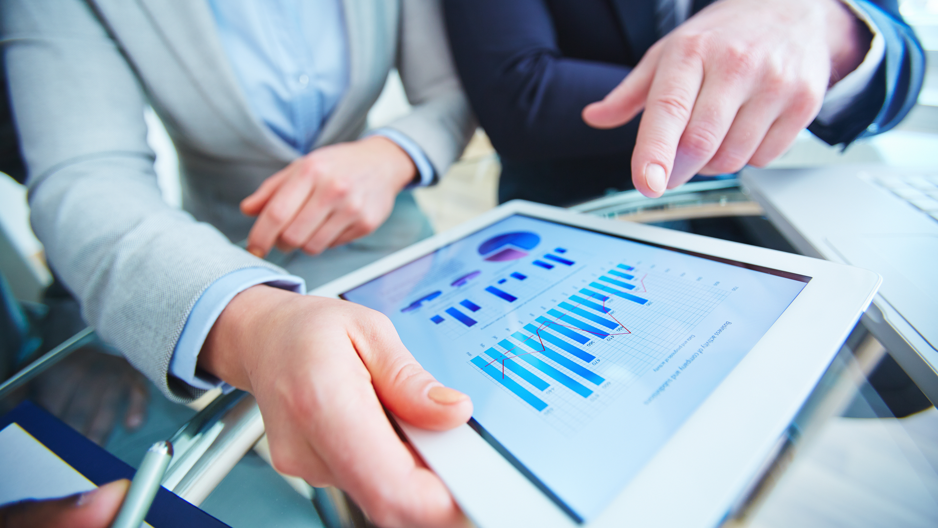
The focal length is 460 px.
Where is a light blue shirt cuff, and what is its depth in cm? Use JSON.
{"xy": [212, 314], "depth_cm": 24.7}
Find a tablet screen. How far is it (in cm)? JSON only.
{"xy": [578, 342], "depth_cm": 20.9}
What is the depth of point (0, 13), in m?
0.34
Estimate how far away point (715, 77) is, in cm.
27.7
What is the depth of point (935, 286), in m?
0.23
